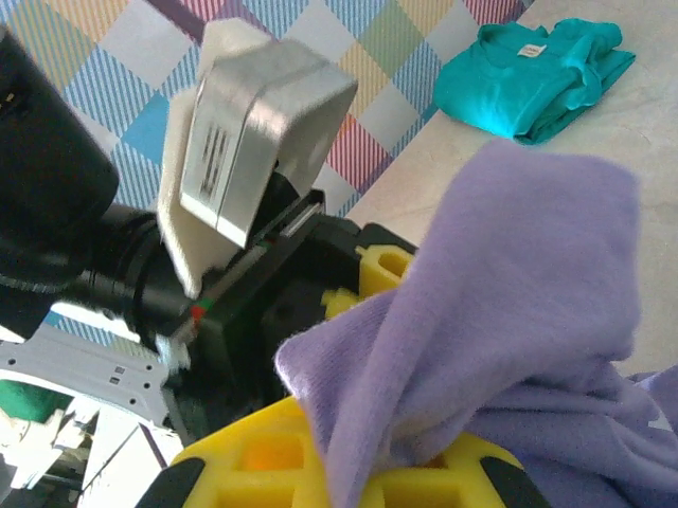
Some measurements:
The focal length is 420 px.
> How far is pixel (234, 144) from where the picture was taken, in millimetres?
~104 millimetres.
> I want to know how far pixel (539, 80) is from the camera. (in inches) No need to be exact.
~18 inches.
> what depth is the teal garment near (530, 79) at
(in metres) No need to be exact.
~0.47 metres.
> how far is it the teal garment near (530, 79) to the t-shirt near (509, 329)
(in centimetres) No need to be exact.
~49 centimetres.
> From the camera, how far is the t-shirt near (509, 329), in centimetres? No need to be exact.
~7 centimetres.
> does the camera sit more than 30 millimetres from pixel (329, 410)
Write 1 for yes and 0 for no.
1
